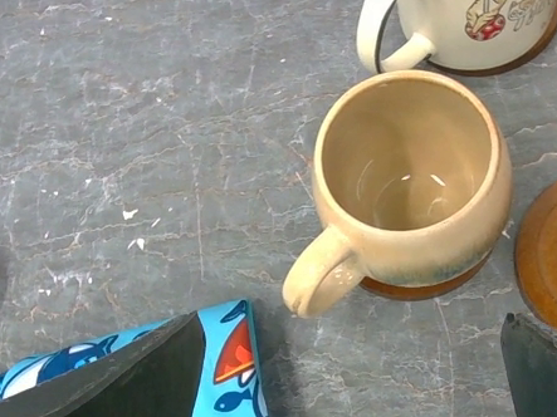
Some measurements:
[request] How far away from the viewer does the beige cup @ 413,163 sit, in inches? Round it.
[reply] 13 inches
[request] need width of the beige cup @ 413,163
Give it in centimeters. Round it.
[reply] 9 centimeters
